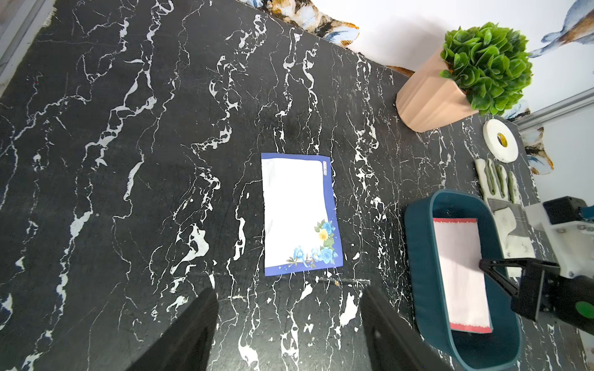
to reach the stationery paper seen at <302, 236> do the jaws go right? (yes/no)
yes
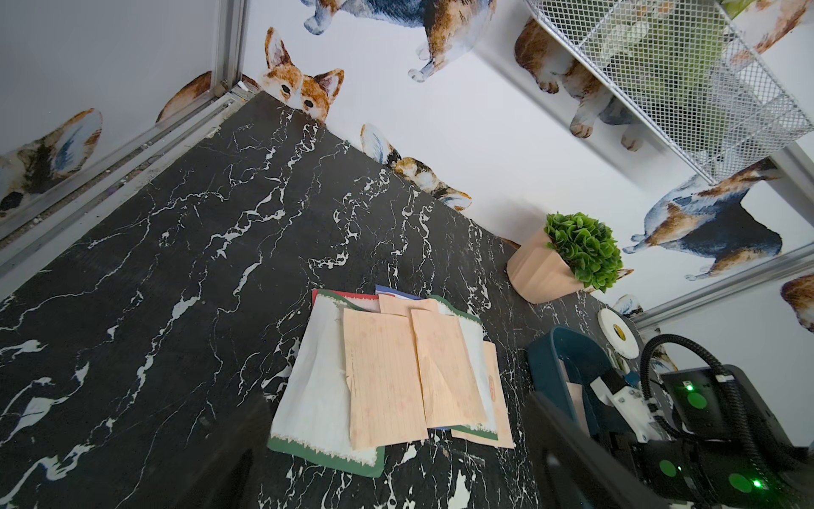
to reach the stationery paper seen at <388, 421> do the jaws go right? (yes/no)
no
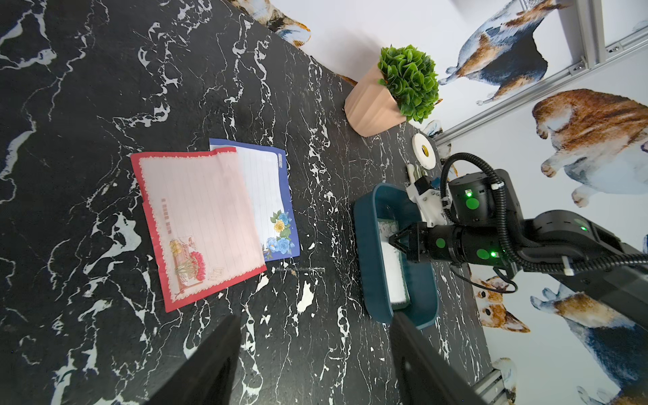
to reach the red-bordered sheet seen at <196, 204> do the jaws go right? (yes/no)
no
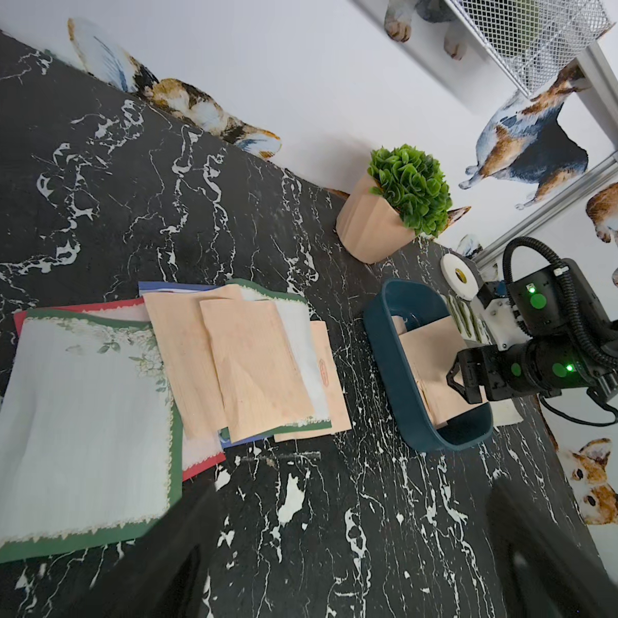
to reach the stationery paper seen at <79, 485> do the jaws go right? (yes/no)
no
